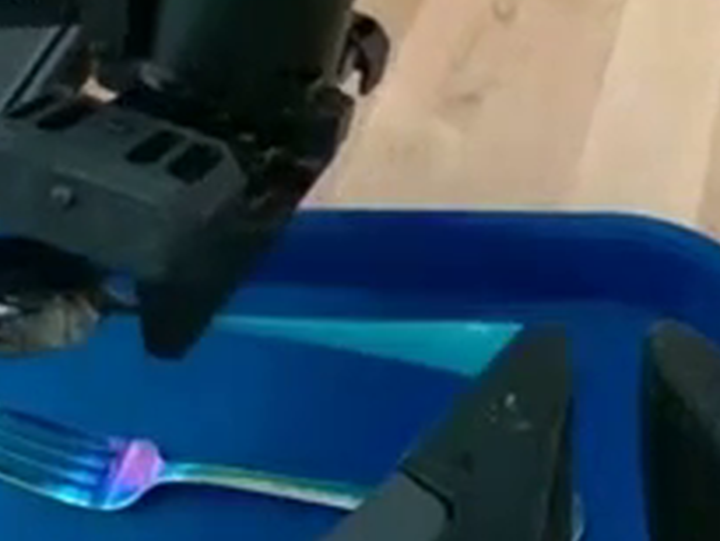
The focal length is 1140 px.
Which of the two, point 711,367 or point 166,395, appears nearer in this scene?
point 711,367

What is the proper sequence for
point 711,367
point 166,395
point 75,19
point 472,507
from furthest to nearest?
point 166,395 > point 75,19 > point 711,367 > point 472,507

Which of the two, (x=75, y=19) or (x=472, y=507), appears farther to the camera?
(x=75, y=19)

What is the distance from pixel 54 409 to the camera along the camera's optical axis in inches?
17.07

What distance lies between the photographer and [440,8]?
0.503 metres

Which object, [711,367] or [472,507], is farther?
[711,367]

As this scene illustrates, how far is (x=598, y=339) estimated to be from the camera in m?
0.362

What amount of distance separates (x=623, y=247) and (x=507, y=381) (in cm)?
27.4

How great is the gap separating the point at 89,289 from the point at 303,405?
0.100m

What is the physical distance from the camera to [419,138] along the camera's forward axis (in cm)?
45.4

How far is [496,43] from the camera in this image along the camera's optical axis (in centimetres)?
47.3

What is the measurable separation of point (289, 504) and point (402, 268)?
0.088 m

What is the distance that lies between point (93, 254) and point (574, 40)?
265 millimetres

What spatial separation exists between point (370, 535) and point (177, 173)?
0.202 meters

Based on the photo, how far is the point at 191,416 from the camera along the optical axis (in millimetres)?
407

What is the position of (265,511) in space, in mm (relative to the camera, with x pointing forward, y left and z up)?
(371, 29, -75)

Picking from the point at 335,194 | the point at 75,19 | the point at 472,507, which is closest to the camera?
the point at 472,507

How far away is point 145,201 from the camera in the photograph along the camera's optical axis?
0.810 ft

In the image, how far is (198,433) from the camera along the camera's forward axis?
1.315 ft

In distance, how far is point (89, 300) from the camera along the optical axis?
12.61 inches

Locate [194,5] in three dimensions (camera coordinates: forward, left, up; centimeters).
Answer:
(27.6, 3.9, 6.4)

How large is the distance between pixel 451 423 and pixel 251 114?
212mm

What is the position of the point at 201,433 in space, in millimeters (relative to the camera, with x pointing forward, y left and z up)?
(400, 52, -55)
